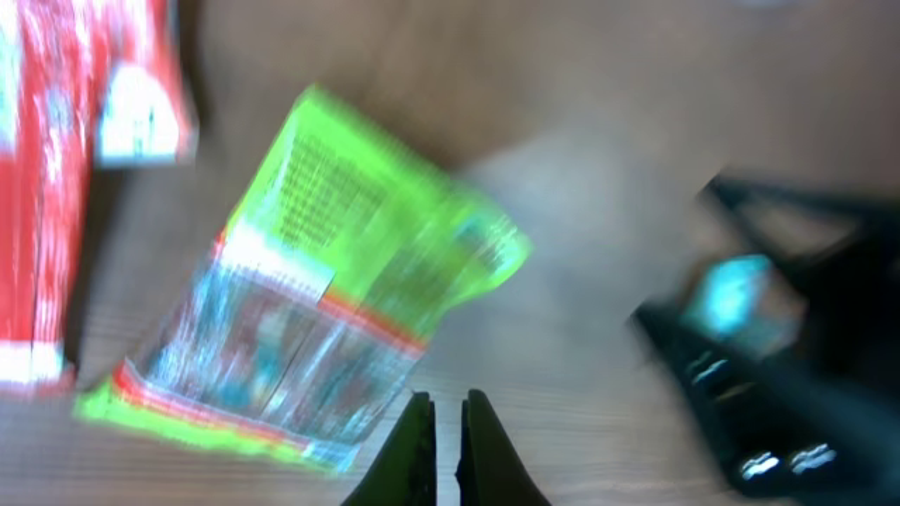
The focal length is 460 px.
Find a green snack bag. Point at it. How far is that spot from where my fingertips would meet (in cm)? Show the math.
Where the fingertips would meet: pixel (446, 415), depth ~ 9.5 cm
Green snack bag: pixel (360, 243), depth ~ 22.0 cm
Ahead = object depth - fingertip depth = 22.0 - 9.5 = 12.5 cm
Right of the fingertips ~ -4.2 cm
Down from the fingertips ~ -3.9 cm
Straight-line distance = sqrt(ahead**2 + right**2 + down**2) = sqrt(12.5**2 + (-4.2)**2 + (-3.9)**2) = 13.8 cm
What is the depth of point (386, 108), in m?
0.222
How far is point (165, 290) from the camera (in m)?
0.202
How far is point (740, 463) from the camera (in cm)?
15.6
